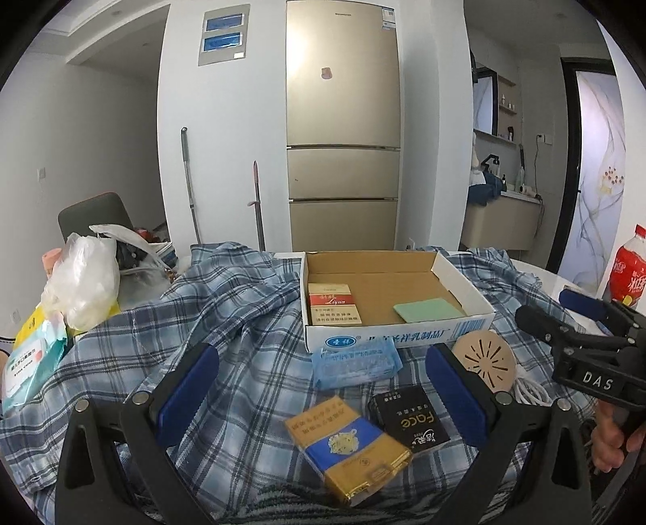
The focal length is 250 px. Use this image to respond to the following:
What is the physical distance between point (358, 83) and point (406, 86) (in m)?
0.696

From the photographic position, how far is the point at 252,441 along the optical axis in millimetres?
164

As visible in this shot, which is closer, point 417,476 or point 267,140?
point 417,476

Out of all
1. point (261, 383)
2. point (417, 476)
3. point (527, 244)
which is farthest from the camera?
point (527, 244)

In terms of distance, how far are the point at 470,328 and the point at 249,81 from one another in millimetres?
1689

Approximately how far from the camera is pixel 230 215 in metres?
1.573

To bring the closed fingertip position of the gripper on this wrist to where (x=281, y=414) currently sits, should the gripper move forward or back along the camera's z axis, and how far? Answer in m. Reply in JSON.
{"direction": "forward", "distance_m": 0.063}

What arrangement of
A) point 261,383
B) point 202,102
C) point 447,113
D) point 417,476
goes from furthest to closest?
point 202,102, point 447,113, point 261,383, point 417,476

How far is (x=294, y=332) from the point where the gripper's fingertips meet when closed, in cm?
16.6

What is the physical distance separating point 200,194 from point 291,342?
1557mm

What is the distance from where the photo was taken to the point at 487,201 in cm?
120.7

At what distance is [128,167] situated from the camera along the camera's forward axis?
2201 millimetres

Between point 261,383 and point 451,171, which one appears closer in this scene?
point 261,383

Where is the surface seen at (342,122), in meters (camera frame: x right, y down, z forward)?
(0.086, -0.654, 0.941)

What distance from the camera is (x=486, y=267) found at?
39.2cm

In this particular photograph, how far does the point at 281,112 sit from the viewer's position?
130.0cm

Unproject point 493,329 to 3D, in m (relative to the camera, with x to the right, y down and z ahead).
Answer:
(0.240, 0.080, 0.282)

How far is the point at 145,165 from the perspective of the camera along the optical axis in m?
2.529

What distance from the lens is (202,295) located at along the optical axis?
1.042ft

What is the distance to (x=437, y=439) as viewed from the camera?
0.468 feet

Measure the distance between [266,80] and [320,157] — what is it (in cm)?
79.8

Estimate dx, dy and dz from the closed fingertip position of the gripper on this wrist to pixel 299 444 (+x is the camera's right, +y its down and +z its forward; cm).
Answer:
(-1.6, 8.9, 1.7)

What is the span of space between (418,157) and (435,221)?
16.54 inches

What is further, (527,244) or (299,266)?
(527,244)

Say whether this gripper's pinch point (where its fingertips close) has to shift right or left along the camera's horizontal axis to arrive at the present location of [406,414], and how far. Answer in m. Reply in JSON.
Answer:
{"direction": "right", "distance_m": 0.068}

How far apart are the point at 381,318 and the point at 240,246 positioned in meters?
0.283

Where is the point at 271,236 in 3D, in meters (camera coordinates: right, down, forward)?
(-0.351, -0.246, 1.678)
